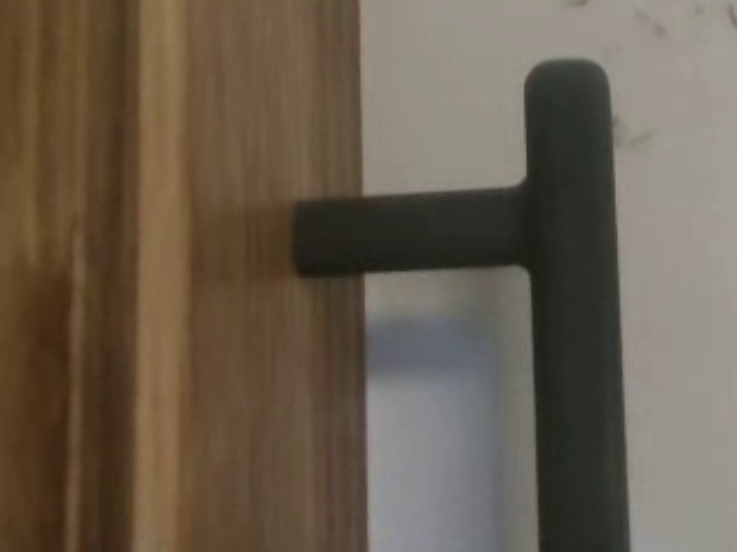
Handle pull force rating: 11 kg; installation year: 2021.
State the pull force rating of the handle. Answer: 11 kg
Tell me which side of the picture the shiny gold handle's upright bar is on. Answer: The handle isn't shiny gold but dark, nearly black, and its upright bar is on the right side.
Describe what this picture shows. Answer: A close-up of a dark bar-shaped handle attached to a brown wooden panel, with a pale surface with a few dark marks behind it.
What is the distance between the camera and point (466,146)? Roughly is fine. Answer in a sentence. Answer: It's roughly 12 inches from the lens.
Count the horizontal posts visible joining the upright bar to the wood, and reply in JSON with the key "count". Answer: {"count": 1}
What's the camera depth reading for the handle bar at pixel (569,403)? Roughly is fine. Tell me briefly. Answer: 9 inches from the camera.
